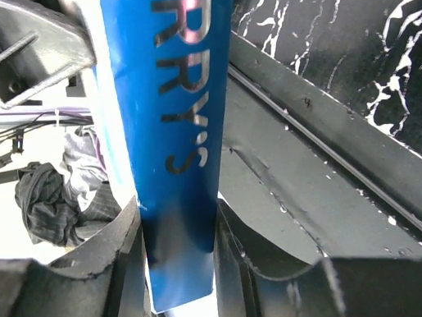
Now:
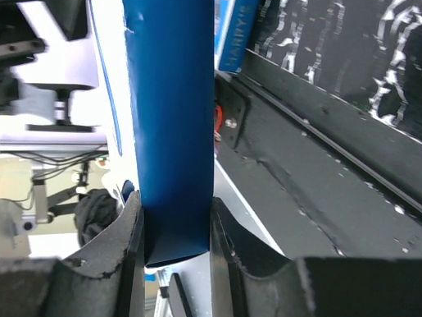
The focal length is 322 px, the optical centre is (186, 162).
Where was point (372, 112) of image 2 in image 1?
[368, 117]
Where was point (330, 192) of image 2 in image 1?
[315, 193]
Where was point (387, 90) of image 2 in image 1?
[387, 96]
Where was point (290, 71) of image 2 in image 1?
[271, 55]
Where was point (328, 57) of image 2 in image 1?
[319, 48]
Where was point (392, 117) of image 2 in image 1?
[391, 126]
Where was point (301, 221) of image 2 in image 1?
[282, 218]
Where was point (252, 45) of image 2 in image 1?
hidden
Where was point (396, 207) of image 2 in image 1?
[388, 218]
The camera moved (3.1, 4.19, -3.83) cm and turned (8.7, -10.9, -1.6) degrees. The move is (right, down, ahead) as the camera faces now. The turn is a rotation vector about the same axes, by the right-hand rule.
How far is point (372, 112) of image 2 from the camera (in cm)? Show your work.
Same point in image 1: (368, 117)
Lens distortion: small
Corrected for the turn = (368, 117) rotated by (-8.7, 10.9, 1.6) degrees = (458, 170)
Shift in x = 458 − 372 = 86 px
Pixels from centre = 458 − 186 = 272 px
Depth = (focal length × move right − pixels from centre × move ahead) / shift = (322 × 3.1 − 272 × (-3.83)) / 86 = (998.2 − (-1041.76)) / 86 = 2039.96 / 86 = 23.7 cm
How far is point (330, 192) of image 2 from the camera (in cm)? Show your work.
Same point in image 1: (315, 193)
Lens distortion: small
Corrected for the turn = (315, 193) rotated by (-8.7, 10.9, 1.6) degrees = (397, 255)
Shift in x = 397 − 330 = 67 px
Pixels from centre = 397 − 186 = 211 px
Depth = (focal length × move right − pixels from centre × move ahead) / shift = (322 × 3.1 − 211 × (-3.83)) / 67 = (998.2 − (-808.13)) / 67 = 1806.33 / 67 = 27.0 cm
